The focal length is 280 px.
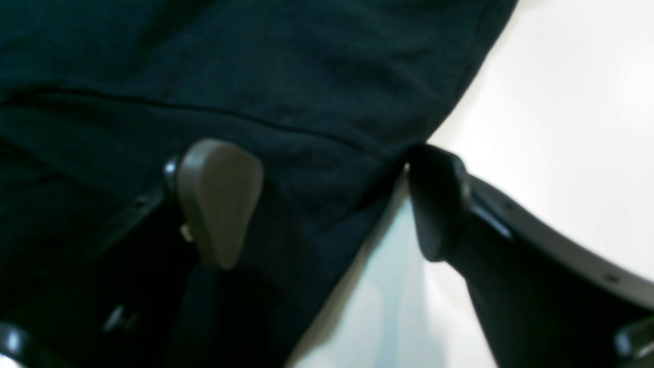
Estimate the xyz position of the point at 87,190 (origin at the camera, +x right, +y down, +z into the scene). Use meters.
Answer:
(-0.089, 0.002, 0.103)

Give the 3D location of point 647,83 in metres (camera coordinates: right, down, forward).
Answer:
(0.148, -0.047, 0.126)

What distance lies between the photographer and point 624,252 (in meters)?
0.119

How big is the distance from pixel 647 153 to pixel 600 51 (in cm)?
5.1

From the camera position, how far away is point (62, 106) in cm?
10.9

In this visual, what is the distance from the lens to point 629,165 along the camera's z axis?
0.123 metres

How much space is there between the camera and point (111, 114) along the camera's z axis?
0.109 metres

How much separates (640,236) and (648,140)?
0.043 m

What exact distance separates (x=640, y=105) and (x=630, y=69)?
0.69 inches

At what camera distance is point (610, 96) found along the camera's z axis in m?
0.127

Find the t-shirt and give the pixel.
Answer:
(255, 61)

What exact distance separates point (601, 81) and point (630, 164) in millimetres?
40

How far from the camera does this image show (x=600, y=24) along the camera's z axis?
13.1cm

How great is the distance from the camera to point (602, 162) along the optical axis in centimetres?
12.4

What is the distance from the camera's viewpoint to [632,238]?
11.9 centimetres
